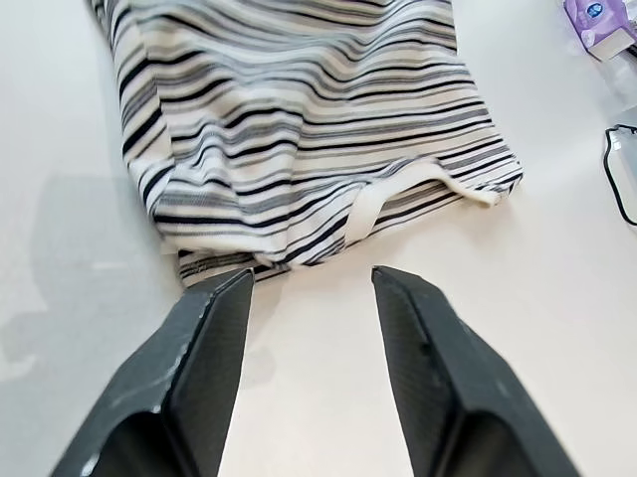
Input: How long would a straight line from the surface at (241, 282) to the surface at (116, 283) be? (in cm)
Output: 7.6 centimeters
Input: between the surface at (116, 283) and the surface at (311, 71) which is further from camera
Output: the surface at (311, 71)
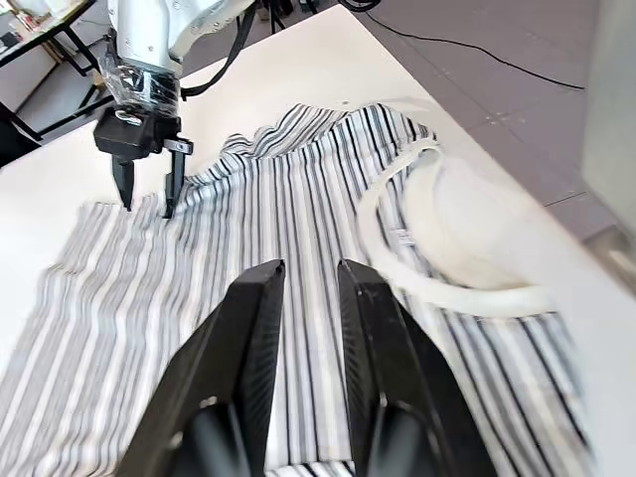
Input: How long would a straight line from the surface at (615, 387) to the surface at (95, 336) be? (in cm)
Output: 38.6 centimeters
Input: between the surface at (174, 175) and the surface at (148, 299) which is further from camera
Output: the surface at (174, 175)
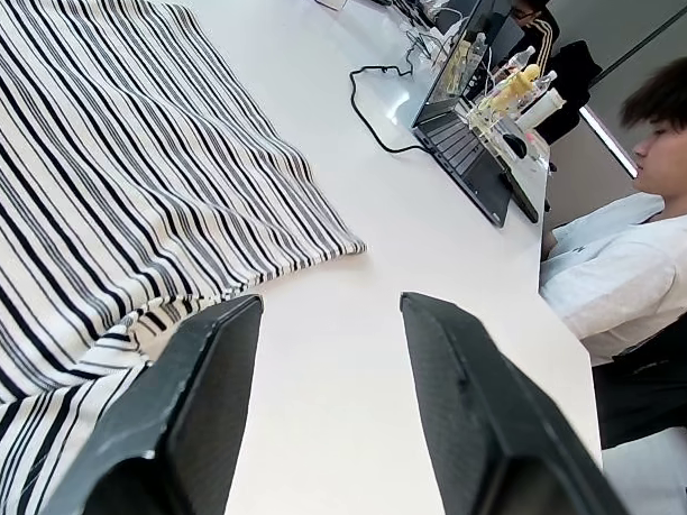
Input: How long would a straight line from the surface at (146, 256) to the surface at (65, 30) be? (in cm)
Output: 21.0 centimeters
Input: between the surface at (298, 259) and the surface at (686, 169) which is further from camera
Output: the surface at (686, 169)
